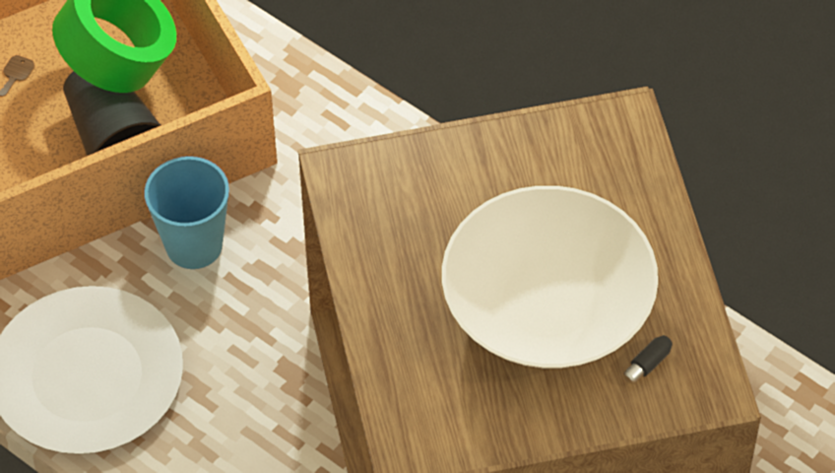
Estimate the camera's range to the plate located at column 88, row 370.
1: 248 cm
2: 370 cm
1: 248 cm
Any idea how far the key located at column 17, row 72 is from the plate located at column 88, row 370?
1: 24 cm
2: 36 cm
2: 36 cm
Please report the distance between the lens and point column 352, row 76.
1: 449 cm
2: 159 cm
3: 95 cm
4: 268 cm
4: 268 cm
